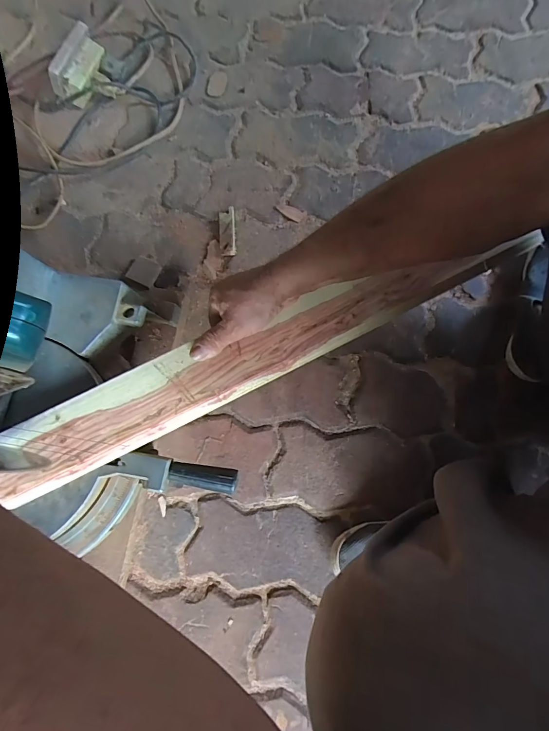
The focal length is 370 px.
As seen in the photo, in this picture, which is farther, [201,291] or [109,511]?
[201,291]

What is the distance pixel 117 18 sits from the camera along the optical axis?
0.739 meters

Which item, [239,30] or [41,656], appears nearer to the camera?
[41,656]

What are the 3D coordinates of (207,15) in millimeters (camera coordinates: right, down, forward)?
(-132, -692, 727)

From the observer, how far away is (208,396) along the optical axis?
42.0 cm

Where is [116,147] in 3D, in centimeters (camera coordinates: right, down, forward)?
(-28.4, -39.4, 66.2)

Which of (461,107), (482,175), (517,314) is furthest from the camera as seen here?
(461,107)

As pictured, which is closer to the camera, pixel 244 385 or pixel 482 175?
pixel 482 175

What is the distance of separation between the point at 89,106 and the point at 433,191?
2.291 feet

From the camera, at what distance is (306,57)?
69.7 cm

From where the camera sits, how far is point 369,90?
689 mm

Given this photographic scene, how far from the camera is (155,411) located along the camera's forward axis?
41.6 cm

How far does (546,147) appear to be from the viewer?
24.7 cm

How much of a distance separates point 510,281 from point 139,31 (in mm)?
848

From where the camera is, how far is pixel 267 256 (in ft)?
1.986

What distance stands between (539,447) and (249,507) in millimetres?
430

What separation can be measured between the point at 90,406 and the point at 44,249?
1.171 feet

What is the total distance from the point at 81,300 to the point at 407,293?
1.324ft

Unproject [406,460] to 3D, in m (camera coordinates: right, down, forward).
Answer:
(0.192, 0.138, 0.536)

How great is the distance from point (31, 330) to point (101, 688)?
16.7 cm

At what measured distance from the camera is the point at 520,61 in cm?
69.7

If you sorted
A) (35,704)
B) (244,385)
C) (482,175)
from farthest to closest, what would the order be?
(244,385) > (482,175) > (35,704)

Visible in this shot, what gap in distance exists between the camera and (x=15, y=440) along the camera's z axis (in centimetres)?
41.0
